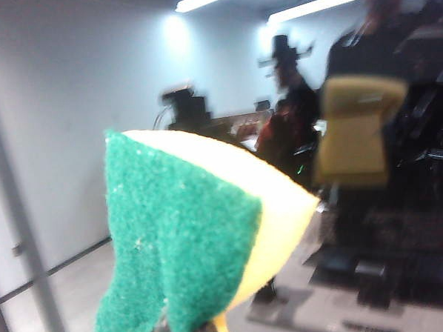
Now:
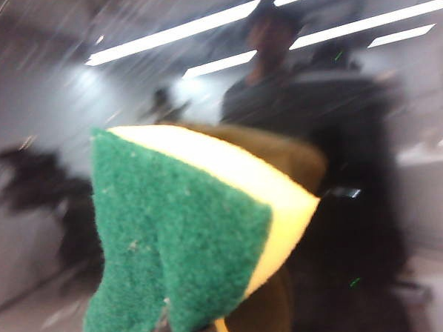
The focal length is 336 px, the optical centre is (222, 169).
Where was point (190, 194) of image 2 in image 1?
moved
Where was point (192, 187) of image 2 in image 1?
moved
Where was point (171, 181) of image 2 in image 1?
moved
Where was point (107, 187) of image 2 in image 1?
moved
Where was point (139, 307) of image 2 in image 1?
moved
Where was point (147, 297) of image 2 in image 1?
moved
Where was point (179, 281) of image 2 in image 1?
moved
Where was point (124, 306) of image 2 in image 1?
moved
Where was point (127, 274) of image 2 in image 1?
moved
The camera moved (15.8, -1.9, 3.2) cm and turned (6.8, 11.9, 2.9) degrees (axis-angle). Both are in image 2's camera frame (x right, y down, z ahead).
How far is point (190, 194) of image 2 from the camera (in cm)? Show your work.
Same point in image 1: it moved, so can't triangulate
Depth ≈ 8.8 cm
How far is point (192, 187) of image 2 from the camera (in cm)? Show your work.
Same point in image 1: it moved, so can't triangulate
Depth ≈ 8.8 cm
